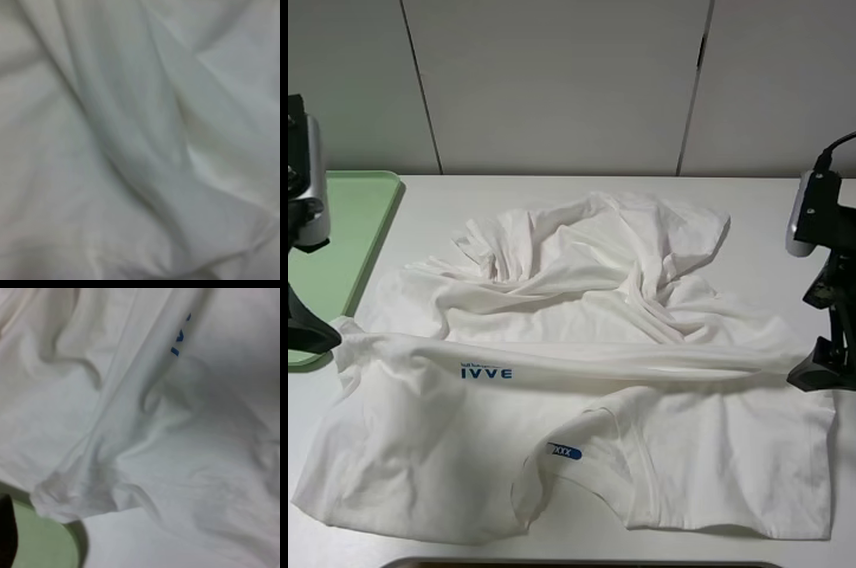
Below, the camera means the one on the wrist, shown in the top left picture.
* **Euclidean distance to the white short sleeve at pixel (131, 99) from fingertips:** 2 inches.
